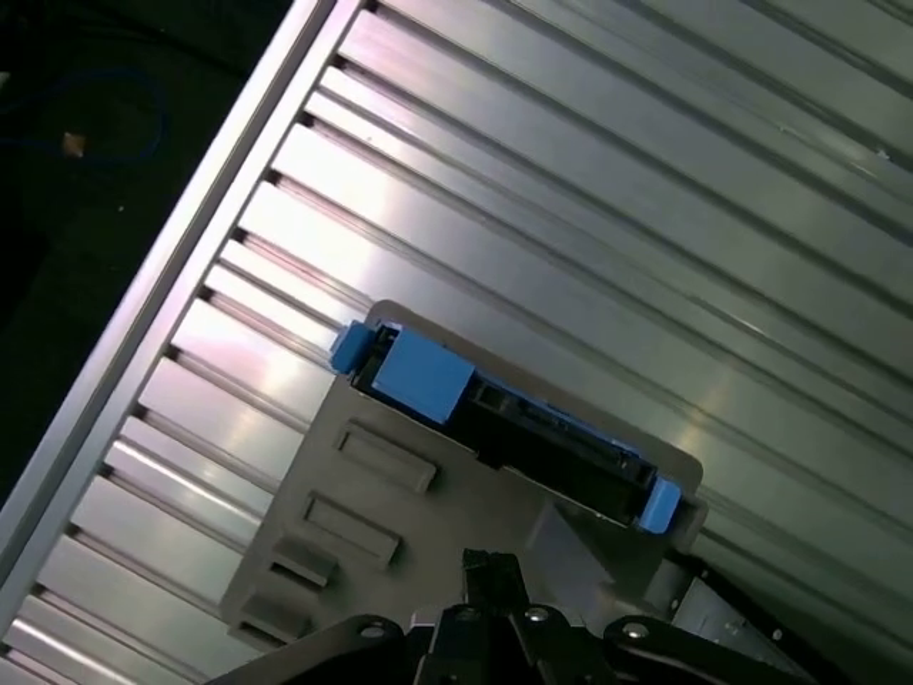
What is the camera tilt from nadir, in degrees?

2

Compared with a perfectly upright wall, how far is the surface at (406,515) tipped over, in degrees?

89

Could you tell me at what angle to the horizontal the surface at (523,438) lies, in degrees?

2

